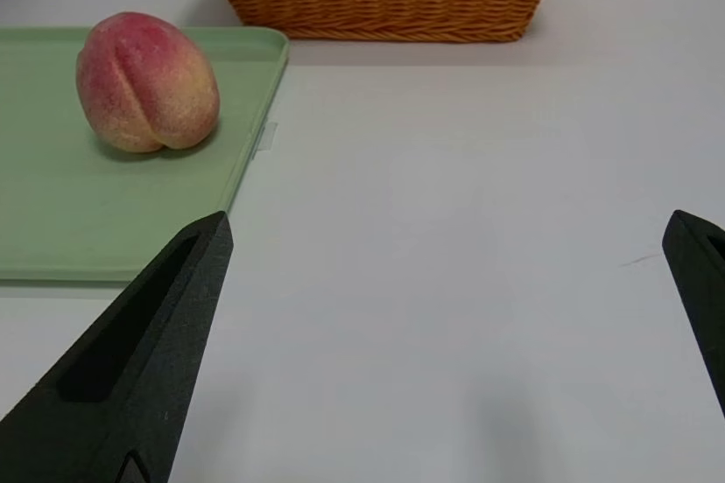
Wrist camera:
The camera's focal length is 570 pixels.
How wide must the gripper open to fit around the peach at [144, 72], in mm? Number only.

69

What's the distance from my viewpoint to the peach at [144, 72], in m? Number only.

0.285

